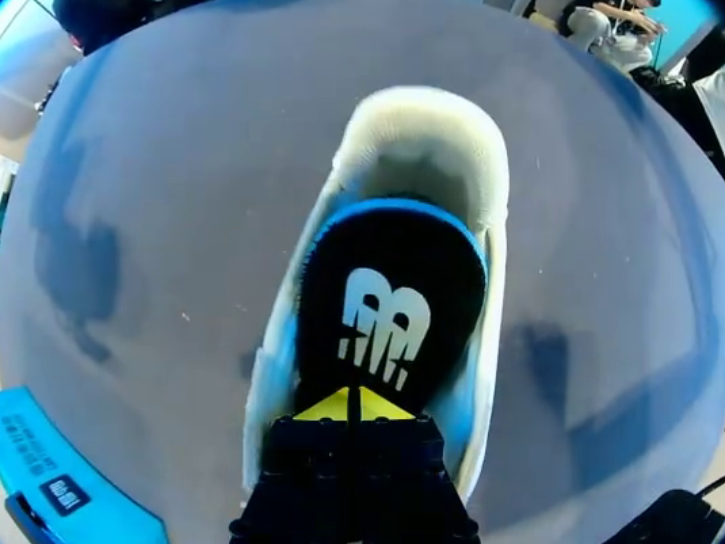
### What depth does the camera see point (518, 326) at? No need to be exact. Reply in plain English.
Around 0.17 m.

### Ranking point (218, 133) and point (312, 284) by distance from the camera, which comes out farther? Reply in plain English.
Point (218, 133) is the farther one.

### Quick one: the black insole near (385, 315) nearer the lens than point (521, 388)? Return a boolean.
true

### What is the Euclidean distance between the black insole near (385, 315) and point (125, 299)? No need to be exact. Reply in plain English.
That's roughly 0.23 m.

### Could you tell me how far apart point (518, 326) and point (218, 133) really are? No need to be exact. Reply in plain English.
About 0.26 m apart.

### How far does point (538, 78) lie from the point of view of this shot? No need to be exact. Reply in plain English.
0.19 m from the camera.

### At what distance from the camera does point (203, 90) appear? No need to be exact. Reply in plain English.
Around 0.20 m.

